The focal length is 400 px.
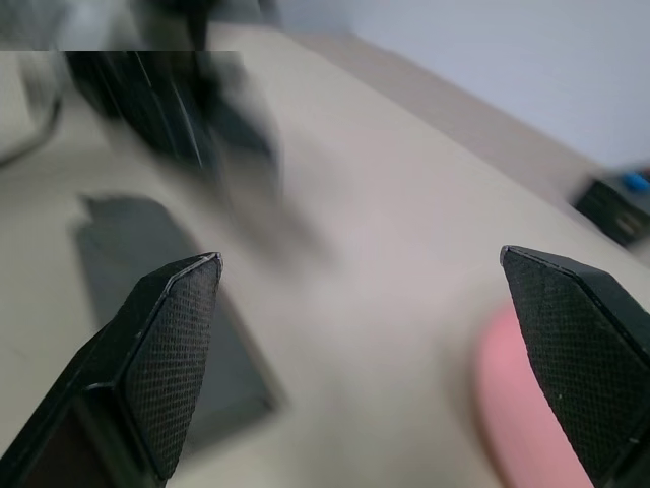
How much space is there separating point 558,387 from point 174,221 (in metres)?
0.273

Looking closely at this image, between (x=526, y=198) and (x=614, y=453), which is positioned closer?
(x=614, y=453)

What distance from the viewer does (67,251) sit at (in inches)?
10.12

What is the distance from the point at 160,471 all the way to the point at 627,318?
3.15 inches

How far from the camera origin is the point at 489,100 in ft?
2.109

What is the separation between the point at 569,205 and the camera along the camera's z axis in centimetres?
46.7

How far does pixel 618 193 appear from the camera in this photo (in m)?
0.422

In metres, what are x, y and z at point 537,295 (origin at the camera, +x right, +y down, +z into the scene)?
(0.047, 0.011, 0.085)

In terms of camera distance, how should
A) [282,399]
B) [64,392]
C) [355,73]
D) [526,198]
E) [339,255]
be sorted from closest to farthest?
1. [64,392]
2. [282,399]
3. [339,255]
4. [526,198]
5. [355,73]

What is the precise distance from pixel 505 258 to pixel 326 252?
0.213 metres

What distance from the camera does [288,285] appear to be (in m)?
0.276

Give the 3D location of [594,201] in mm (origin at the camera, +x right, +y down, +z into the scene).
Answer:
(307, -47, 440)

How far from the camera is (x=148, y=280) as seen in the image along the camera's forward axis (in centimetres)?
7.6

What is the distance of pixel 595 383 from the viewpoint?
66 millimetres

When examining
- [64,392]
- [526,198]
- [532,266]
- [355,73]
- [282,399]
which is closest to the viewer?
[64,392]

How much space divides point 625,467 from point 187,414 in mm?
74

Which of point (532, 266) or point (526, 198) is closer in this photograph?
point (532, 266)

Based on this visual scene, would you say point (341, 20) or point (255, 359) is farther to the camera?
point (341, 20)

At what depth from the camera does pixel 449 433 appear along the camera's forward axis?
0.703 feet

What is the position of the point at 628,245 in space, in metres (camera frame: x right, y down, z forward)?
(0.331, 0.002, 0.423)

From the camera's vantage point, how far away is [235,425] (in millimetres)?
197

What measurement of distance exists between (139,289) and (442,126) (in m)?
0.570
